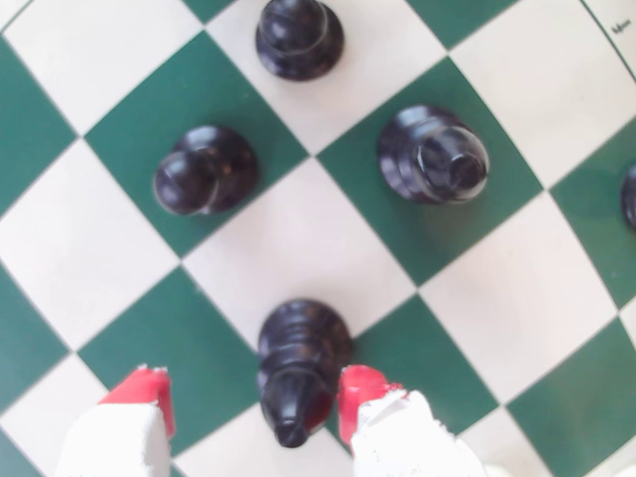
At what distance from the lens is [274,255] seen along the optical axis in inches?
5.35

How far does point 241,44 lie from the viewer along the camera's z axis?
0.128m

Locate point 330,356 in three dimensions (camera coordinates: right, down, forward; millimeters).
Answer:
(3, 24, 124)

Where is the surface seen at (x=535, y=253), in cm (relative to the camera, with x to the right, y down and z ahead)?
(5.0, 0.3, 13.4)

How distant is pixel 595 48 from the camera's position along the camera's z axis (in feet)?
0.408

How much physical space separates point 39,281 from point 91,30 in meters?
0.062

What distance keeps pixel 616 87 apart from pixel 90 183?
12.5cm

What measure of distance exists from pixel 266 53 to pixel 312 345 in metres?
0.060

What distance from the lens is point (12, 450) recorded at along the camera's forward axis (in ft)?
0.486

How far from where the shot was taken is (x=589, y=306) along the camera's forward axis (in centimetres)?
13.6

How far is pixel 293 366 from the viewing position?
0.117m

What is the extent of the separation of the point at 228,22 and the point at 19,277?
0.079 metres

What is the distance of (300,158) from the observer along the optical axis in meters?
0.132

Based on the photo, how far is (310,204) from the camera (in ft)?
0.438

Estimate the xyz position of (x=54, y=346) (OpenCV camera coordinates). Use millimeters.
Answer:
(-65, 27, 141)

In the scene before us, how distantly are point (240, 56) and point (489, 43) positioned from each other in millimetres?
54

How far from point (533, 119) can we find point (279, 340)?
0.241 ft

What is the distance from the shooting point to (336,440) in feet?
0.471
